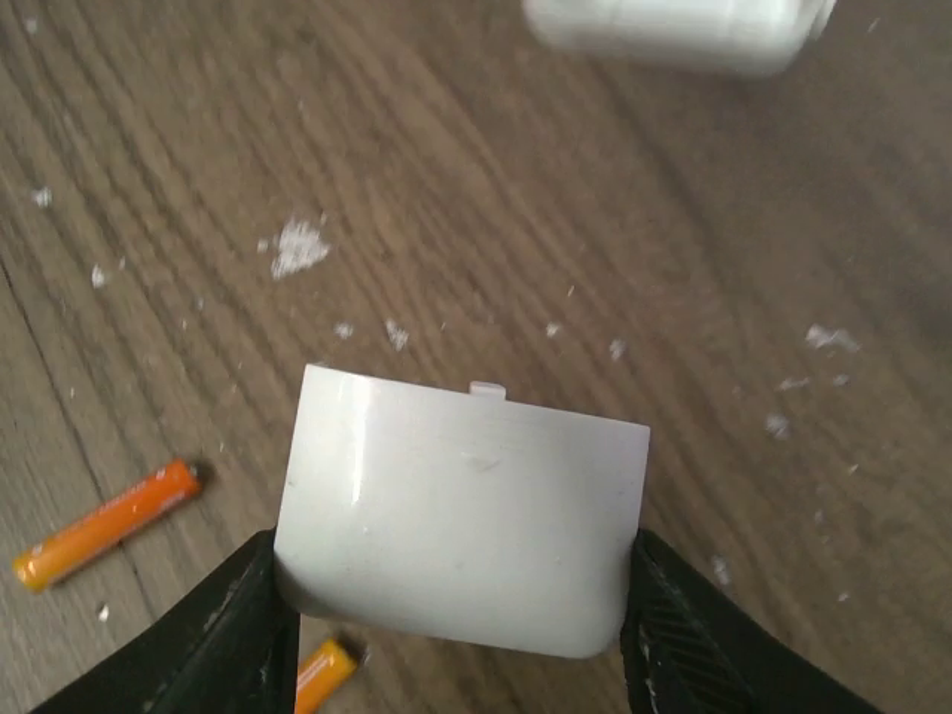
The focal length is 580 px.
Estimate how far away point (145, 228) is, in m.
0.181
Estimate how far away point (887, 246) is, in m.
0.243
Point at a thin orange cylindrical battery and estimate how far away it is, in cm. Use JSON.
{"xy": [81, 542], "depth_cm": 14.1}
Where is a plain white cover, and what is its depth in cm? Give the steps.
Position in the image: (448, 513)
Opposite edges: (439, 636), (481, 397)
Size in the image = sqrt((481 - 439)**2 + (636 - 397)**2) = 243 px
Real size ~ 3.6 cm
Distance from the camera = focal length * real size / size in the image = 580 * 3.6 / 243 = 8.6 cm
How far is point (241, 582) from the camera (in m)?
0.073
